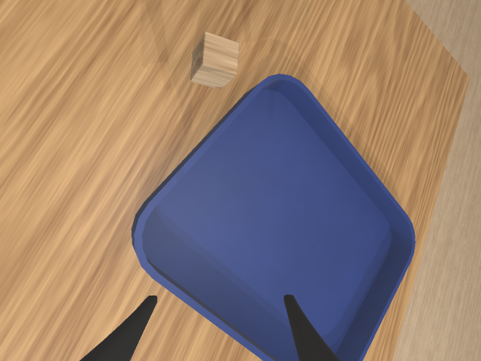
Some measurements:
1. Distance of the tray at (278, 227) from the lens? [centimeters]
28.3 centimeters
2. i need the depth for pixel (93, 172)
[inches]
8.5 inches
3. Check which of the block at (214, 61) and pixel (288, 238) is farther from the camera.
pixel (288, 238)
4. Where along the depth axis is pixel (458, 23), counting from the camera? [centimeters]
161.7 centimeters
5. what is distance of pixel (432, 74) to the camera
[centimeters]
41.3 centimeters
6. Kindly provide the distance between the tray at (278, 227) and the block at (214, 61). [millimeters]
168 millimeters
